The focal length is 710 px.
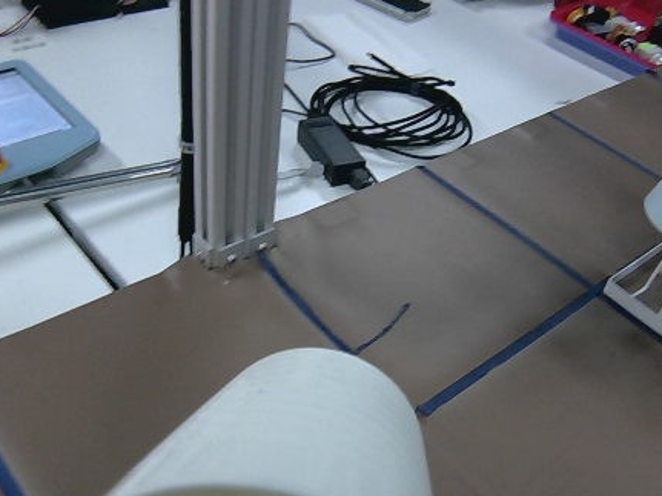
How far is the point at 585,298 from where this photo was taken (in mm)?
649

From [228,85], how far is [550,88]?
0.77 meters

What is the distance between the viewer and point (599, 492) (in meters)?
0.49

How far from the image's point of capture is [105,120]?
920 mm

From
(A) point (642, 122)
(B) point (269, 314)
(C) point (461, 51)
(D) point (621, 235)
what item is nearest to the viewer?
(B) point (269, 314)

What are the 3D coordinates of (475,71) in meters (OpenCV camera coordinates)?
(0.231, -0.282, 1.147)

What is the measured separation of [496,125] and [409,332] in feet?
1.76

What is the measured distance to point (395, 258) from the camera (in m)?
0.66

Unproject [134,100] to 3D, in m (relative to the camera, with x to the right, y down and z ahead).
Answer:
(-0.254, -0.190, 0.966)

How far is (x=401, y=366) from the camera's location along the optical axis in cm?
56.1

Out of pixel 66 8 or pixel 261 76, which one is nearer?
pixel 261 76

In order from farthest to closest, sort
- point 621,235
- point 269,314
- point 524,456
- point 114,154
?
1. point 114,154
2. point 621,235
3. point 269,314
4. point 524,456

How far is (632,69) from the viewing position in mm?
1180

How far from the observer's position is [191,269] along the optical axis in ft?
2.01

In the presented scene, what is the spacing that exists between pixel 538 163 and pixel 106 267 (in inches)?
19.11

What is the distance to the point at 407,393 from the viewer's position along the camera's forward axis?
0.54 m

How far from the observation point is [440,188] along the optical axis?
2.486 ft

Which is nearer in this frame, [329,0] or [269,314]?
[269,314]

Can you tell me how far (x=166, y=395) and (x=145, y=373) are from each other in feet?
0.09

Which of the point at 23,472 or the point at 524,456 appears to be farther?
the point at 524,456

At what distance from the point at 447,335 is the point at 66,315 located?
0.995ft

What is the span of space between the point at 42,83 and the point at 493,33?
75.1 centimetres

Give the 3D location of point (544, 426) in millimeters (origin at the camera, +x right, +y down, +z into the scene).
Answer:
(164, 137, 529)
